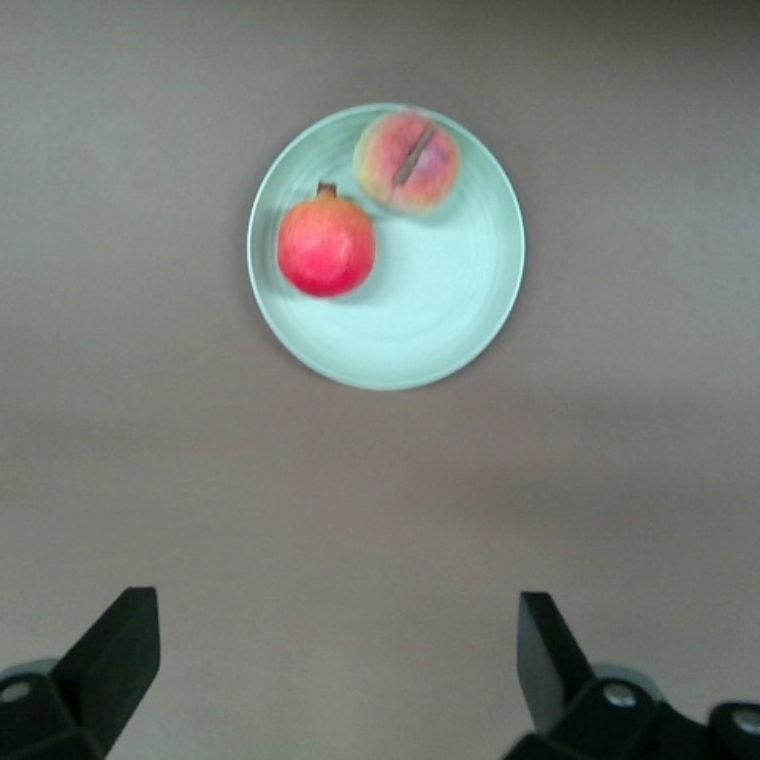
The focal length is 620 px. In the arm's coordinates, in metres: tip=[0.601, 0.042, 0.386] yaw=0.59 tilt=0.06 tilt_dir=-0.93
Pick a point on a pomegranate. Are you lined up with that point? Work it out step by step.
Pomegranate: pixel (325, 236)
Spot straight below the gripper: (365, 376)
Error right in the picture ≈ -0.027 m
Error up in the picture ≈ 0.116 m
Picture right, in the arm's axes = (cos(yaw), sin(yaw)) = (cos(0.59), sin(0.59)) = (0.831, 0.556)
Picture up, in the arm's axes = (-sin(yaw), cos(yaw)) = (-0.556, 0.831)
Move = error right × picture right + error up × picture up = -0.027 × (0.831, 0.556) + 0.116 × (-0.556, 0.831) = (-0.087, 0.081) m
Goal = tip + move = (0.601, 0.042) + (-0.087, 0.081) = (0.514, 0.123) m
Length of the move = √((-0.087)² + 0.081²) = 0.119 m
Lined up (within 0.02 m)? 0.119 ≥ 0.02, so no
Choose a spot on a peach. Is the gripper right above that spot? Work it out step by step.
Peach: pixel (406, 159)
Spot straight below the gripper: (365, 376)
Error right in the picture ≈ 0.034 m
Error up in the picture ≈ 0.171 m
Picture right, in the arm's axes = (cos(yaw), sin(yaw)) = (cos(0.59), sin(0.59)) = (0.831, 0.556)
Picture up, in the arm's axes = (-sin(yaw), cos(yaw)) = (-0.556, 0.831)
Move = error right × picture right + error up × picture up = 0.034 × (0.831, 0.556) + 0.171 × (-0.556, 0.831) = (-0.067, 0.161) m
Goal = tip + move = (0.601, 0.042) + (-0.067, 0.161) = (0.534, 0.203) m
Length of the move = √((-0.067)² + 0.161²) = 0.174 m
Lined up (within 0.02 m)? 0.174 ≥ 0.02, so no
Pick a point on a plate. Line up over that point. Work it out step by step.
Plate: pixel (437, 296)
Spot straight below the gripper: (365, 376)
Error right in the picture ≈ 0.063 m
Error up in the picture ≈ 0.067 m
Picture right, in the arm's axes = (cos(yaw), sin(yaw)) = (cos(0.59), sin(0.59)) = (0.831, 0.556)
Picture up, in the arm's axes = (-sin(yaw), cos(yaw)) = (-0.556, 0.831)
Move = error right × picture right + error up × picture up = 0.063 × (0.831, 0.556) + 0.067 × (-0.556, 0.831) = (0.015, 0.091) m
Goal = tip + move = (0.601, 0.042) + (0.015, 0.091) = (0.616, 0.133) m
Length of the move = √(0.015² + 0.091²) = 0.092 m
Lined up before the move (within 0.02 m)? 0.092 ≥ 0.02, so no
